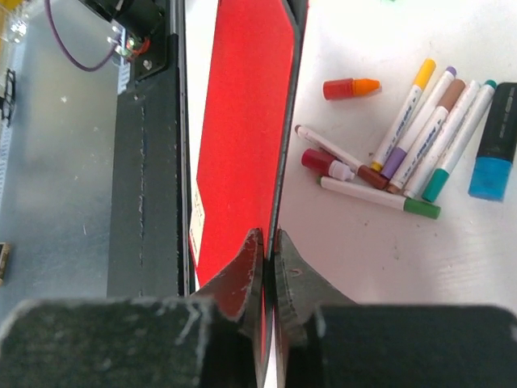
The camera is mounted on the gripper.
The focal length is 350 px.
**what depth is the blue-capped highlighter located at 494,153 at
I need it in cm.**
29.0 centimetres

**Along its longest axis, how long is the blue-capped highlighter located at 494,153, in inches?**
4.2 inches

